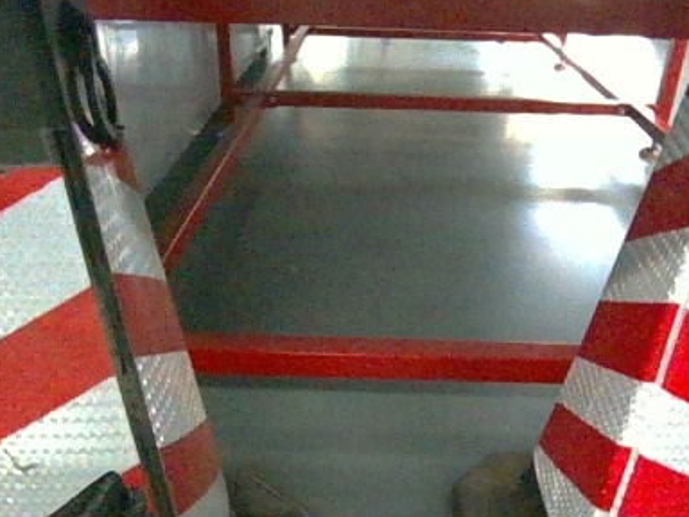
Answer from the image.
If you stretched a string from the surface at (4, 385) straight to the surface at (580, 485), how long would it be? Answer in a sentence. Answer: Going straight from the surface at (4, 385) to the surface at (580, 485) covers 47.3 centimeters.
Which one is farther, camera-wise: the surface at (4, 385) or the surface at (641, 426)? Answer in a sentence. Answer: Checking the surface at (4, 385) against the surface at (641, 426), the farther from the camera turns out to be the surface at (641, 426).
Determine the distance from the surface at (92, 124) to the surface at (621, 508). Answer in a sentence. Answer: Measured point to point, the surface at (92, 124) and the surface at (621, 508) are 49.8 centimeters apart.
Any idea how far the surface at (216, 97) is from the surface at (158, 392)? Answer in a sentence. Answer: A straight line from the surface at (216, 97) to the surface at (158, 392) would be 170.5 centimeters long.
